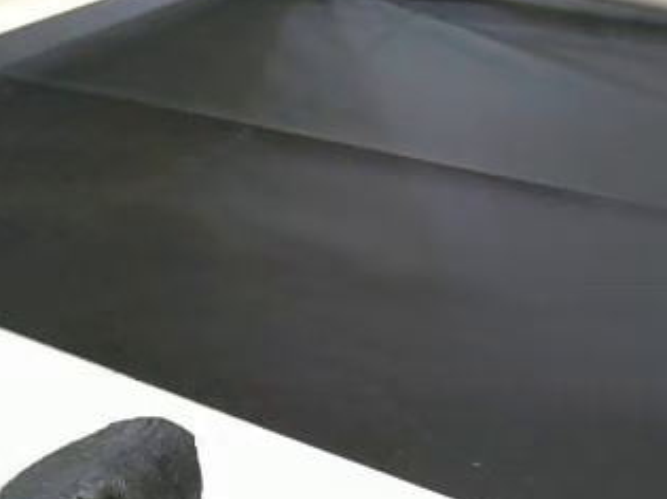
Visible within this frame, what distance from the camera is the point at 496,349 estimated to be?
10.57 inches

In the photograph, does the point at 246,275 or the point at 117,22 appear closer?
the point at 246,275

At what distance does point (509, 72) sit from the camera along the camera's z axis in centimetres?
50.6

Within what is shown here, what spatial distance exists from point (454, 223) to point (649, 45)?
300 mm

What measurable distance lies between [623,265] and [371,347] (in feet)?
0.38

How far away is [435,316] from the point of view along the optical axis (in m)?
0.28

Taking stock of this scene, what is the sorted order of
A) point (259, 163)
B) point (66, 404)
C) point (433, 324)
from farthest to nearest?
point (259, 163)
point (433, 324)
point (66, 404)

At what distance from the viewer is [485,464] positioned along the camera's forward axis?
224 millimetres

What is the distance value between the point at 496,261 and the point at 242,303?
97 millimetres

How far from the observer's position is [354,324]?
0.28 metres

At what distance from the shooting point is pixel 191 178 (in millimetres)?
371

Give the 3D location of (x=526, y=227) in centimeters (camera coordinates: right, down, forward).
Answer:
(7.8, -0.9, 34.4)

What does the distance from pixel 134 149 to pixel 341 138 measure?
0.09 metres

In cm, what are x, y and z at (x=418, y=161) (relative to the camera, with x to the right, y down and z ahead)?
(3.9, -3.9, 39.6)

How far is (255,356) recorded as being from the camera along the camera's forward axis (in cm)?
26.2

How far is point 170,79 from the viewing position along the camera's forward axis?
46.8cm

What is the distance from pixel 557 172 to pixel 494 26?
219 mm

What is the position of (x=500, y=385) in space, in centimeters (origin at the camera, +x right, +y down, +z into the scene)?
(5.0, 4.1, 25.3)

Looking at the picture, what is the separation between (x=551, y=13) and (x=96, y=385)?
19.90 inches

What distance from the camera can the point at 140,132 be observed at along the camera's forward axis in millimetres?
410

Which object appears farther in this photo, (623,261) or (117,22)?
(117,22)

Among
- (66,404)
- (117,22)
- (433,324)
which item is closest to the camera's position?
(66,404)

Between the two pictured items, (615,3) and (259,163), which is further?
(615,3)
